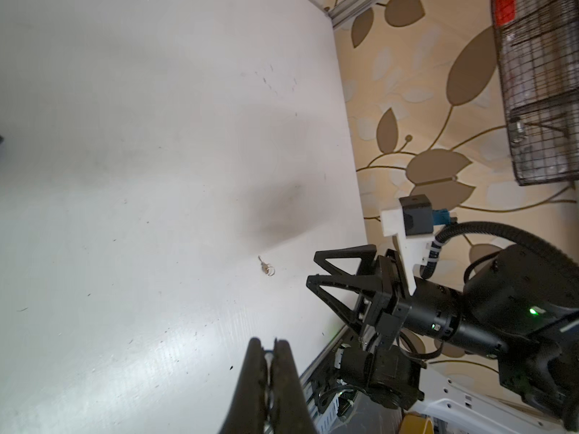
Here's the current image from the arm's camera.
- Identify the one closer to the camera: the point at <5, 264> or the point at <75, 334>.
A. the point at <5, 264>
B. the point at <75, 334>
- A
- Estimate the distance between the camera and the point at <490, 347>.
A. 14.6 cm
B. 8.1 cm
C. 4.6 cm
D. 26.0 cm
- D
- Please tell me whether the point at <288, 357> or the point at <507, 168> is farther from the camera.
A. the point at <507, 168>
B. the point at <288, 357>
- A
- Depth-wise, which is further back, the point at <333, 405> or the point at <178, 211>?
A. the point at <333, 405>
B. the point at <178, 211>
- A
